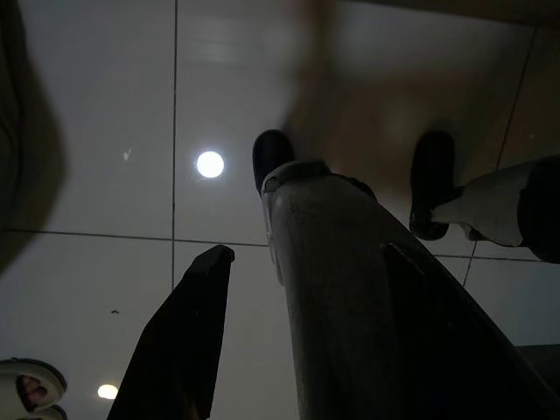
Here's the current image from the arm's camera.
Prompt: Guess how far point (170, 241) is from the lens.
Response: about 24.3 in

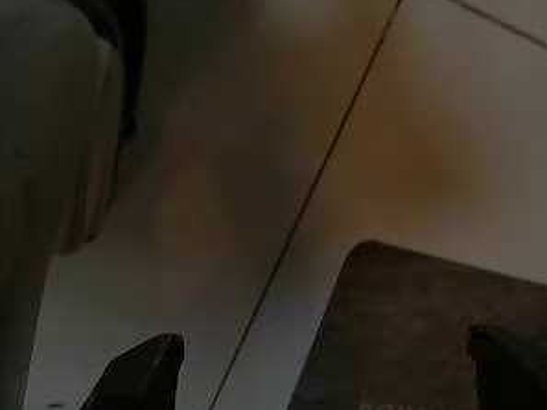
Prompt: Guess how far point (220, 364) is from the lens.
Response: about 25.4 in

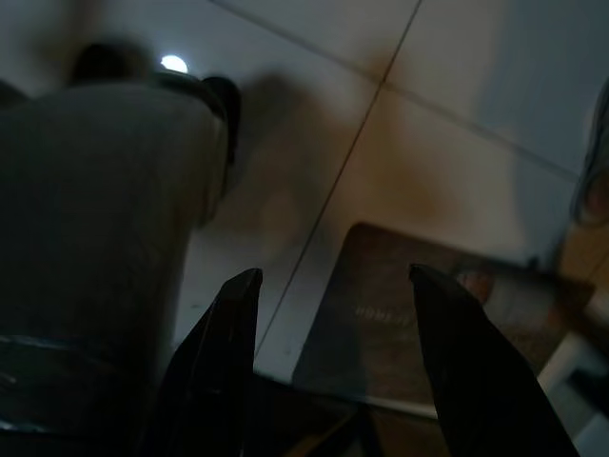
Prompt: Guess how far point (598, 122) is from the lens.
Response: about 22.9 in

